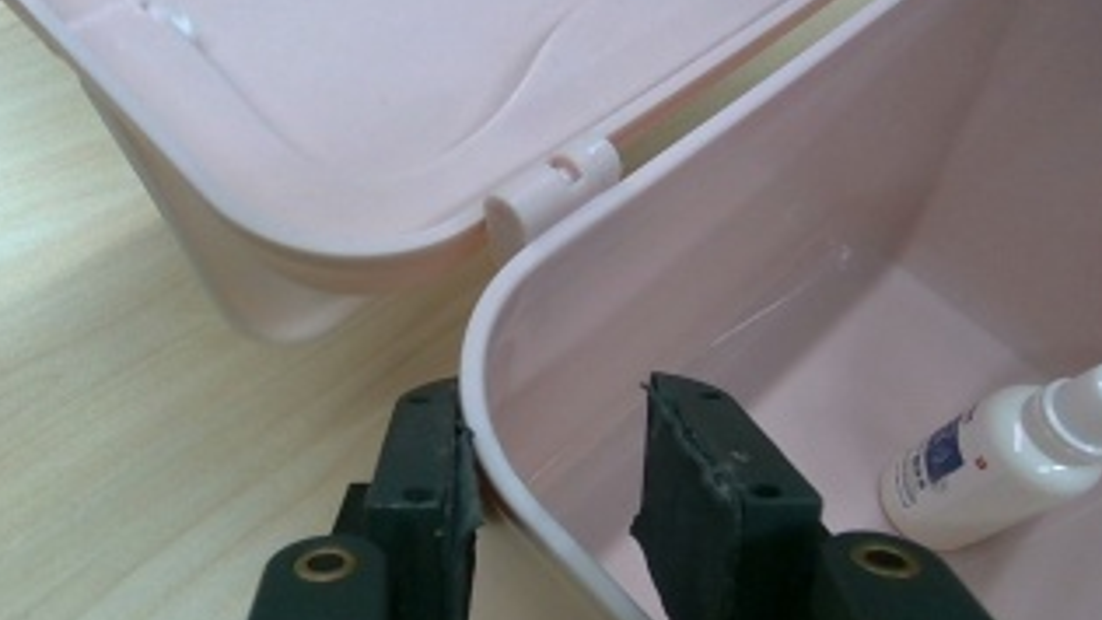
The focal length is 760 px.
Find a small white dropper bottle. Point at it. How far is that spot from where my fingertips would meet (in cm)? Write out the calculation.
Where the fingertips would meet: at (561, 436), depth ≈ 11.4 cm
Small white dropper bottle: at (1026, 450), depth ≈ 18.1 cm
Ahead = object depth − fingertip depth = 18.1 − 11.4 = 6.7 cm
Right of the fingertips ≈ 11.8 cm
Down from the fingertips ≈ 0.8 cm
Total distance = √(ahead² + right² + down²) = √(6.7² + 11.8² + 0.8²) = 13.6 cm
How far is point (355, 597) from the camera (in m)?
0.064
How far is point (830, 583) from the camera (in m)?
0.068
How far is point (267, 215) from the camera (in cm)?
11.2
